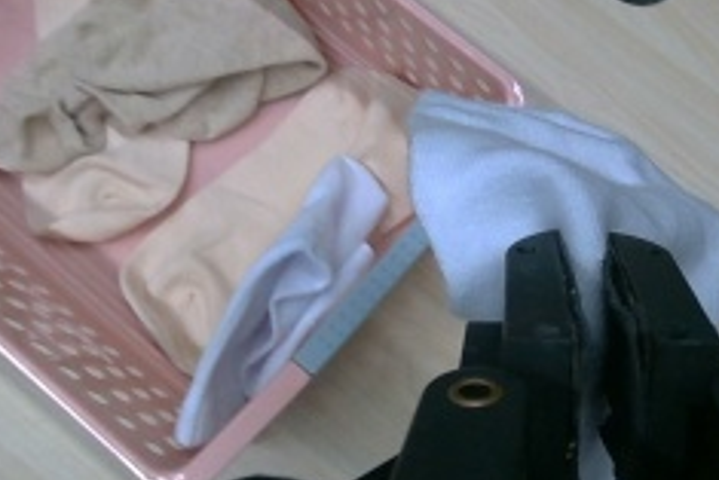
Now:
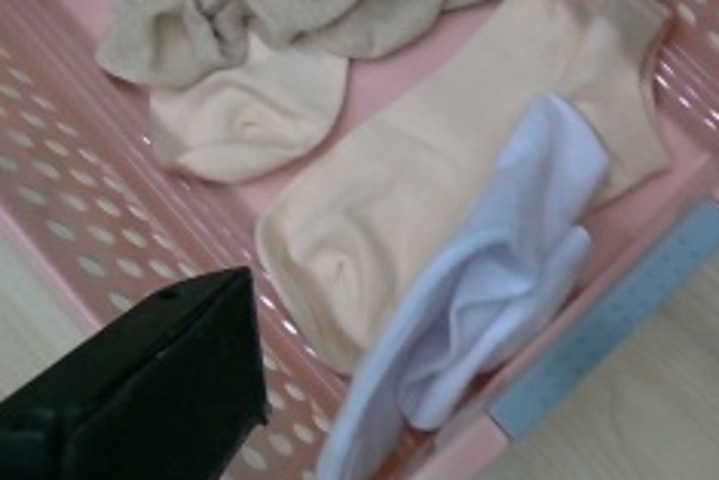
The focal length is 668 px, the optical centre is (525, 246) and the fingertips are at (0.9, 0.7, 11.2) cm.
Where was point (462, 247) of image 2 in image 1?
[272, 256]
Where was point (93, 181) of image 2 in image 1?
out of view
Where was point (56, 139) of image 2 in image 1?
out of view
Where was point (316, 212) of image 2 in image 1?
[169, 257]
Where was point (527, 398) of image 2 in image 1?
[319, 346]
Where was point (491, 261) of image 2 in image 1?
[297, 268]
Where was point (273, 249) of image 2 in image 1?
[135, 287]
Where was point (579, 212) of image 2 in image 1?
[366, 235]
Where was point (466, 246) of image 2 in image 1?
[274, 254]
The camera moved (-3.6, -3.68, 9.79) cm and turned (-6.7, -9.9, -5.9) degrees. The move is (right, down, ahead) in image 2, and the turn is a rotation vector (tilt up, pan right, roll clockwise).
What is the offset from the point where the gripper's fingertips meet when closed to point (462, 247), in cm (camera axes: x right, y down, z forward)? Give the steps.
Same point in image 1: (272, 256)
Lens distortion: small
Without the rotation = (272, 256) rotated by (6.7, 9.9, 5.9) degrees = (400, 160)
Disparity in y = 160 - 247 = -87 px
Pixels from centre = 160 - 246 = -86 px
Depth = (focal length * move down - pixels from centre * move ahead) / disparity = (668 * (-3.68) - (-86) * 9.79) / (-87) = (-2458.24 - (-841.94)) / (-87) = -1616.3 / (-87) = 18.6 cm
Right of the camera = (x - centre x) * depth / focal length = (462 - 525) * 18.6 / 668 = -1.8 cm
Down from the camera = (y - centre y) * depth / focal length = (247 - 246) * 18.6 / 668 = 0.0 cm
From the fingertips = (right, down, depth) - fingertips = (-1.8, 0.0, 18.6) - (0.9, 0.7, 11.2) = (-2.7, -0.7, 7.4) cm
Is that point where the fingertips would close? no
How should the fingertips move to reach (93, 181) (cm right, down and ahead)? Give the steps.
Same point in image 1: out of view, so can't triangulate
Depth: about 23.6 cm
Right of the camera = (x - centre x) * depth / focal length = (93 - 525) * 23.6 / 668 = -15.3 cm
Down from the camera = (y - centre y) * depth / focal length = (181 - 246) * 23.6 / 668 = -2.3 cm
From the fingertips = (right, down, depth) - fingertips = (-15.3, -2.3, 23.6) - (0.9, 0.7, 11.2) = (-16.2, -3.0, 12.4) cm
Is that point where the fingertips would close? no
